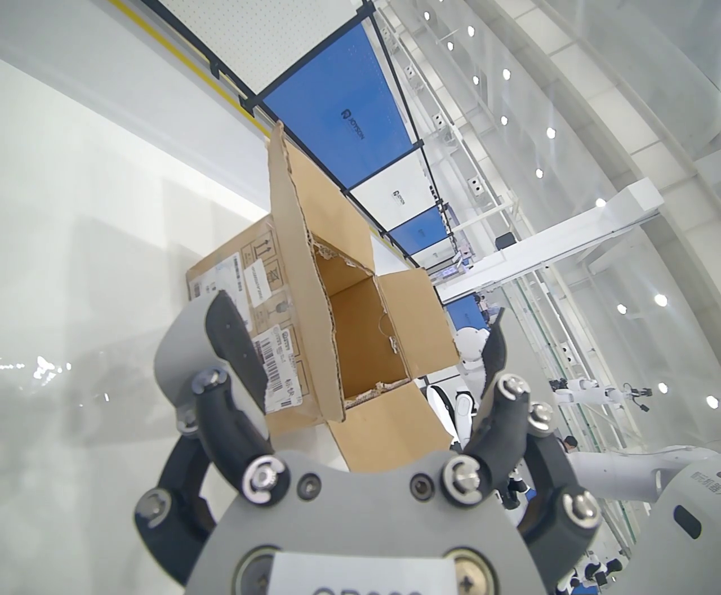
What is the depth value of the surface at (x=606, y=178) (feet)? Measured from the camera, the surface at (x=606, y=178) is 14.3 feet away.
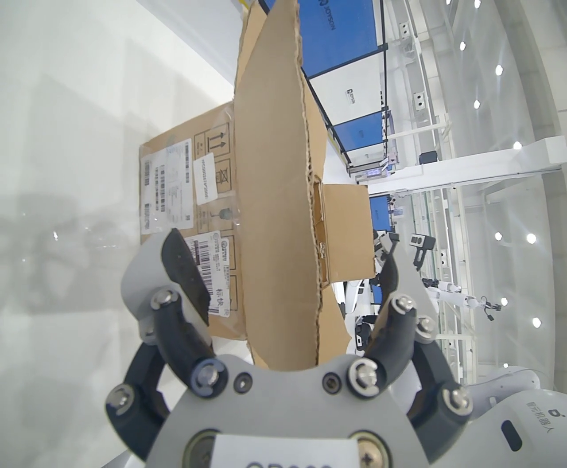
What is the depth value of the surface at (x=160, y=278) (feet)? Measured from the camera, the surface at (x=160, y=278) is 0.3 feet away.
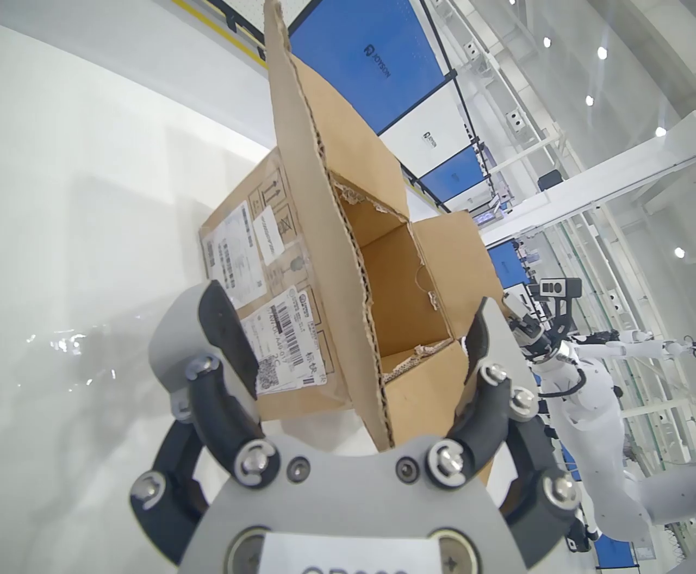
What is the depth value of the surface at (x=193, y=74) (feet)? Measured from the camera, the surface at (x=193, y=74) is 4.1 feet away.
